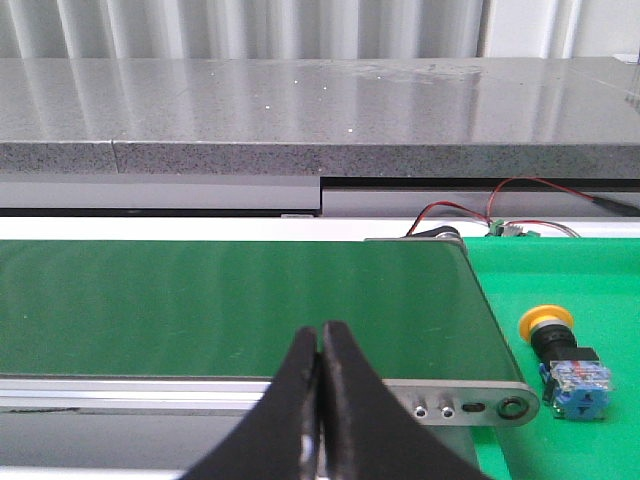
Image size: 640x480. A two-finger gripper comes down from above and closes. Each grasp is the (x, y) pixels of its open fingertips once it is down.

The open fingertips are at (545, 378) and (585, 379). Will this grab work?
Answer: No

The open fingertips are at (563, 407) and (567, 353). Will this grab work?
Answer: No

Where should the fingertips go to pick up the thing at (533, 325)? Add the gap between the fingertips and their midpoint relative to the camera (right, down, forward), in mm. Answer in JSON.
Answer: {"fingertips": [[509, 382], [624, 384]], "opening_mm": 76, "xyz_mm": [167, 104, 332]}

